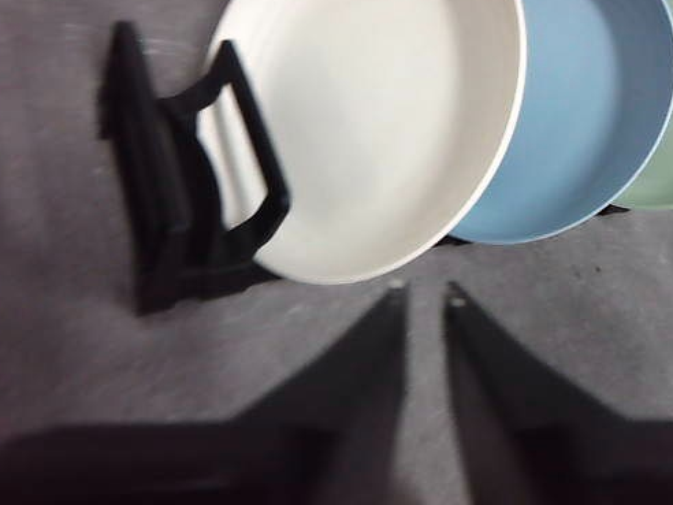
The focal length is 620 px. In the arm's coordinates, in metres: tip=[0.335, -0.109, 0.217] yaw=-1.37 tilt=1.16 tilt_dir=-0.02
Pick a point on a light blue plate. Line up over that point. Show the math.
Light blue plate: pixel (594, 81)
Going straight down, the gripper lands: below the picture
Error right in the picture ≈ 0.145 m
Error up in the picture ≈ 0.228 m
Picture right, in the arm's axes = (cos(yaw), sin(yaw)) = (cos(-1.37), sin(-1.37)) = (0.199, -0.980)
Picture up, in the arm's axes = (-sin(yaw), cos(yaw)) = (0.980, 0.199)
Move = error right * picture right + error up * picture up = 0.145 * (0.199, -0.980) + 0.228 * (0.980, 0.199) = (0.252, -0.097) m
Target = tip + move = (0.335, -0.109) + (0.252, -0.097) = (0.587, -0.206) m
Length of the move = sqrt(0.252^2 + (-0.097)^2) = 0.270 m
Already lined up (within 0.02 m)? 0.270 >= 0.02, so no
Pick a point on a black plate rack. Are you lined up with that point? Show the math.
Black plate rack: pixel (156, 190)
Going straight down, the gripper lands: below the picture
Error right in the picture ≈ -0.068 m
Error up in the picture ≈ 0.105 m
Picture right, in the arm's axes = (cos(yaw), sin(yaw)) = (cos(-1.37), sin(-1.37)) = (0.199, -0.980)
Picture up, in the arm's axes = (-sin(yaw), cos(yaw)) = (0.980, 0.199)
Move = error right * picture right + error up * picture up = -0.068 * (0.199, -0.980) + 0.105 * (0.980, 0.199) = (0.089, 0.088) m
Target = tip + move = (0.335, -0.109) + (0.089, 0.088) = (0.424, -0.021) m
Length of the move = sqrt(0.089^2 + 0.088^2) = 0.125 m
Lined up (within 0.02 m)? 0.125 >= 0.02, so no
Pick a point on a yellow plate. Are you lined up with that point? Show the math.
Yellow plate: pixel (375, 95)
Going straight down, the gripper lands: below the picture
Error right in the picture ≈ 0.020 m
Error up in the picture ≈ 0.192 m
Picture right, in the arm's axes = (cos(yaw), sin(yaw)) = (cos(-1.37), sin(-1.37)) = (0.199, -0.980)
Picture up, in the arm's axes = (-sin(yaw), cos(yaw)) = (0.980, 0.199)
Move = error right * picture right + error up * picture up = 0.020 * (0.199, -0.980) + 0.192 * (0.980, 0.199) = (0.192, 0.019) m
Target = tip + move = (0.335, -0.109) + (0.192, 0.019) = (0.527, -0.090) m
Length of the move = sqrt(0.192^2 + 0.019^2) = 0.193 m
Lined up (within 0.02 m)? 0.193 >= 0.02, so no
